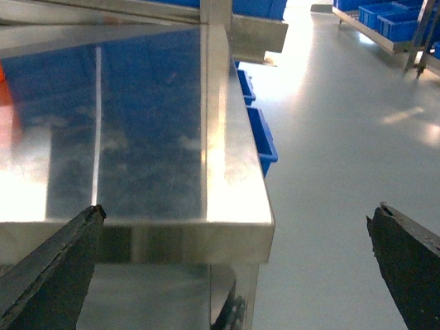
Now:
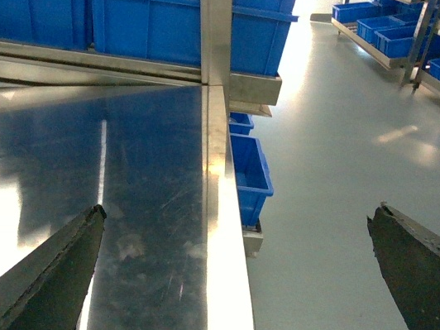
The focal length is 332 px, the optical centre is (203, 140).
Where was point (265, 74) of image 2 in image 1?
[270, 17]
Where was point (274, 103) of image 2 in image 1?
[279, 50]
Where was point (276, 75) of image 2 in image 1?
[282, 19]
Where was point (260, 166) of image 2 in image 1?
[263, 134]
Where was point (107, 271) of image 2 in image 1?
[79, 162]
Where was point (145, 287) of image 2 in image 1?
[126, 175]
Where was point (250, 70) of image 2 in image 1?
[253, 14]
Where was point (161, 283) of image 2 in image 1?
[148, 172]
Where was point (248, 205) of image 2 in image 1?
hidden
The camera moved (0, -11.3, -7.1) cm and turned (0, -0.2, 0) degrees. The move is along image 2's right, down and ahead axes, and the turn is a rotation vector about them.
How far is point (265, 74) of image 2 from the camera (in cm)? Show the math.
Match in image 1: (270, 17)
Lens distortion: small
With the camera's turn undone = (270, 17) rotated by (0, 0.2, 0) degrees = (271, 17)
Parallax in y = 17 - 74 = -57 px
Pixels from centre = 17 - 140 = -123 px
Depth = (focal length * move down - pixels from centre * move ahead) / parallax = (332 * (-11.3) - (-123) * (-7.1)) / (-57) = (-3751.6 - 873.3) / (-57) = -4624.9 / (-57) = 81.1 cm
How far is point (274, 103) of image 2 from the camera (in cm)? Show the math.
Match in image 1: (279, 50)
Lens distortion: small
With the camera's turn undone = (279, 50) rotated by (0, 0.2, 0) degrees = (280, 50)
Parallax in y = 50 - 103 = -53 px
Pixels from centre = 50 - 140 = -90 px
Depth = (focal length * move down - pixels from centre * move ahead) / parallax = (332 * (-11.3) - (-90) * (-7.1)) / (-53) = (-3751.6 - 639) / (-53) = -4390.6 / (-53) = 82.8 cm
